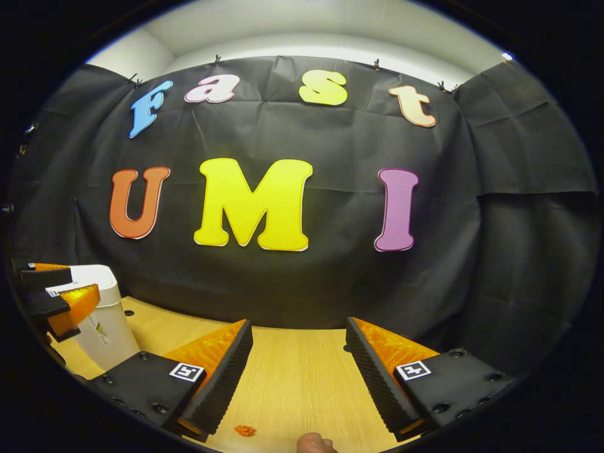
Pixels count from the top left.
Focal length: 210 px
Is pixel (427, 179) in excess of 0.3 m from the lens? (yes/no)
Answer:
yes
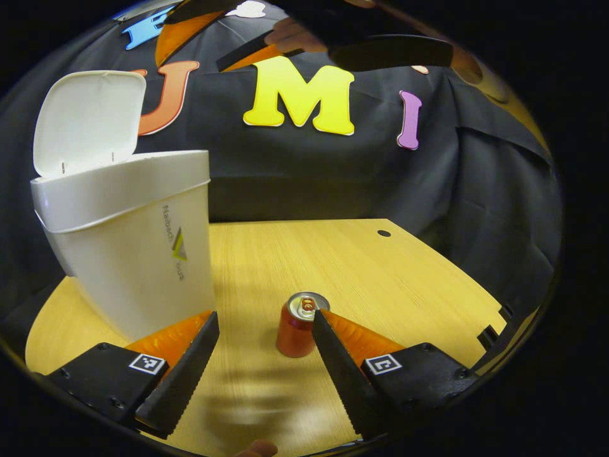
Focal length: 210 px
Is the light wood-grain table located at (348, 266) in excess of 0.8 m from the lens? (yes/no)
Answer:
no
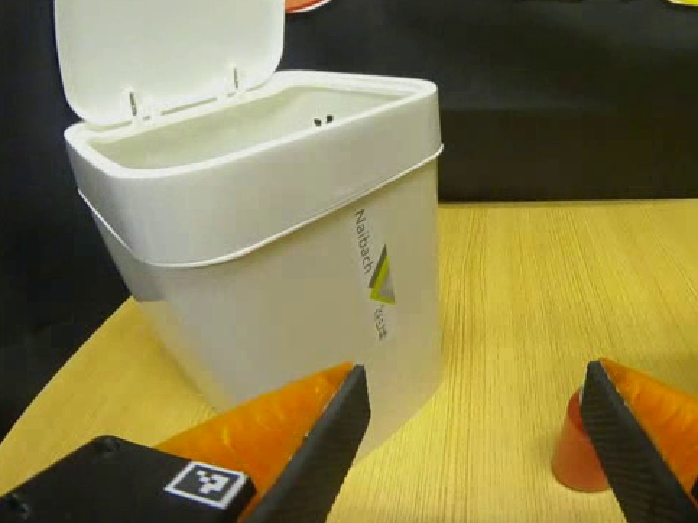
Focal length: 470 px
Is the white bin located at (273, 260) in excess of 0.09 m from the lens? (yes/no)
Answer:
yes
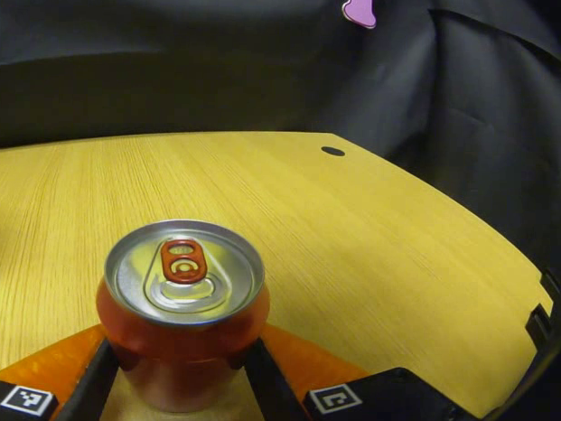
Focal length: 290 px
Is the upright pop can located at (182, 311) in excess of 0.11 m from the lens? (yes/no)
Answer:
no
